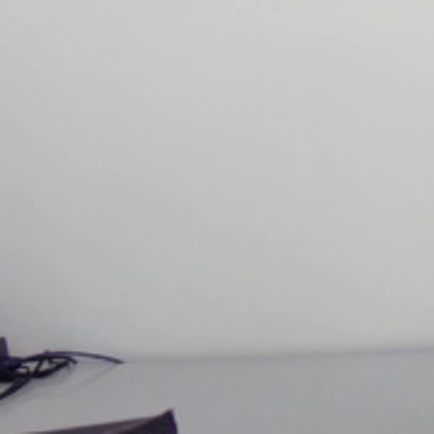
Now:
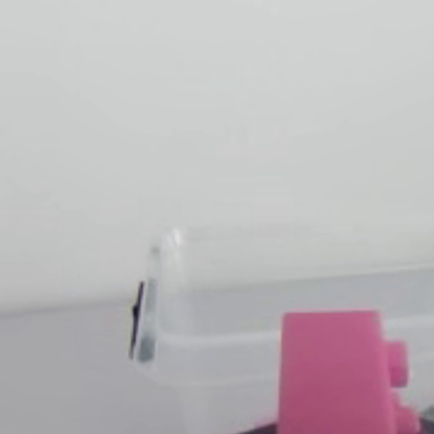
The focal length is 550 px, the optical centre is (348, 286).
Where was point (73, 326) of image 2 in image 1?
[343, 368]
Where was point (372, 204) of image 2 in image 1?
out of view
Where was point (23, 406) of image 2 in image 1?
[310, 422]
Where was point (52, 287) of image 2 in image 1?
[318, 336]
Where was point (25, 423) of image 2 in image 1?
out of view
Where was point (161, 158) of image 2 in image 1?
[423, 227]
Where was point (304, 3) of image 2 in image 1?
out of view
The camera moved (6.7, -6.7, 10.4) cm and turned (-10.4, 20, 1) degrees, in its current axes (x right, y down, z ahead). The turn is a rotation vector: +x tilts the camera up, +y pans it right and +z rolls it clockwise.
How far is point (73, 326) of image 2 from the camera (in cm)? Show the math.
In image 1: (343, 368)
Lens distortion: too large to triangulate
Estimated depth: about 60.7 cm
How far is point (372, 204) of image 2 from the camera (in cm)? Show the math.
In image 1: out of view, so can't triangulate
Estimated depth: about 78.0 cm
